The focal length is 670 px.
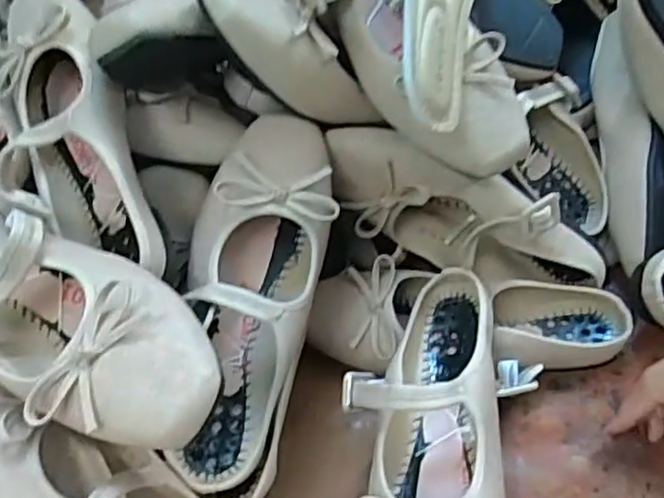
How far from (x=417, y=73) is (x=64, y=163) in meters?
0.25

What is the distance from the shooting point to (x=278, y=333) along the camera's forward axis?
39.6cm

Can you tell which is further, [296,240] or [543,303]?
[543,303]

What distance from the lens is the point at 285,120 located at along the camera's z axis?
1.481ft

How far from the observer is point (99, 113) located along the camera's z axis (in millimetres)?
417

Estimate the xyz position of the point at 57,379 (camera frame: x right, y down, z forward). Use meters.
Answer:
(-0.132, 0.064, 0.329)

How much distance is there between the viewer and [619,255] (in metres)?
0.54

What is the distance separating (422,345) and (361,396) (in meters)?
0.07

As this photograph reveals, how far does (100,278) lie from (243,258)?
0.11m

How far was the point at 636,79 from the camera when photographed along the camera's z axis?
510 millimetres

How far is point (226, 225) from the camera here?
0.42 metres

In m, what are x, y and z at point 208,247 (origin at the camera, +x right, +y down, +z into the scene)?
(-0.077, 0.000, 0.424)

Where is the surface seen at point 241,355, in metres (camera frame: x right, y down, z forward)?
(-0.058, 0.069, 0.433)

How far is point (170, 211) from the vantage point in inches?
18.33

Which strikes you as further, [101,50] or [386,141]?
[386,141]

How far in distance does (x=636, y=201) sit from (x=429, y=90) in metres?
0.25

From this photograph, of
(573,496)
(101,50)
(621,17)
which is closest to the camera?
(101,50)

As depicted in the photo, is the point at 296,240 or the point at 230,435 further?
the point at 296,240

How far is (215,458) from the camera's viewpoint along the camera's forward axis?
15.95 inches

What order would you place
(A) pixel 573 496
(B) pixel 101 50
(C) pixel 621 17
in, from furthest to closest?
(C) pixel 621 17 → (A) pixel 573 496 → (B) pixel 101 50

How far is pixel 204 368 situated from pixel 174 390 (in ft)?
0.06

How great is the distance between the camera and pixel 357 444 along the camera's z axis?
1.541ft

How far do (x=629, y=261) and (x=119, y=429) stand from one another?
415 millimetres
